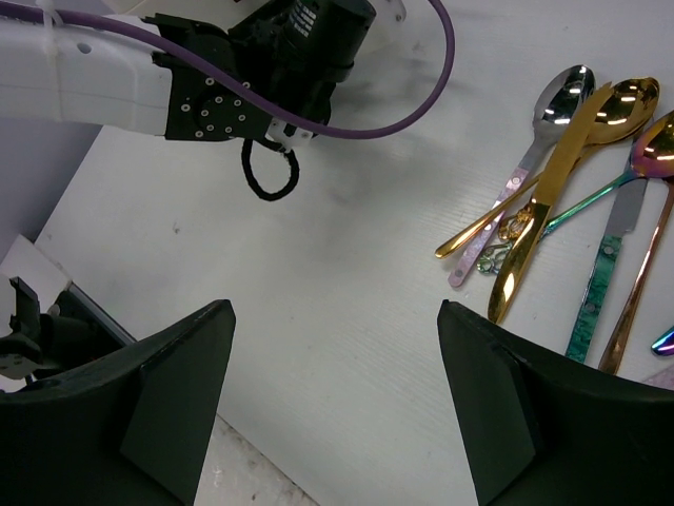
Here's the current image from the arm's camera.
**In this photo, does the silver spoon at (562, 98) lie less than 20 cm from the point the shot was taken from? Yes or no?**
No

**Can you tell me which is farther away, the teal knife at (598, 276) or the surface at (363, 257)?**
The surface at (363, 257)

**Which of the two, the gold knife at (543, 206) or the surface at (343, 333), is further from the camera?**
The surface at (343, 333)

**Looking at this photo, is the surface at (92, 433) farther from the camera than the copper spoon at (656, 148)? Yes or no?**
No

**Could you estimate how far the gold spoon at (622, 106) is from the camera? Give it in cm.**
31.7 cm

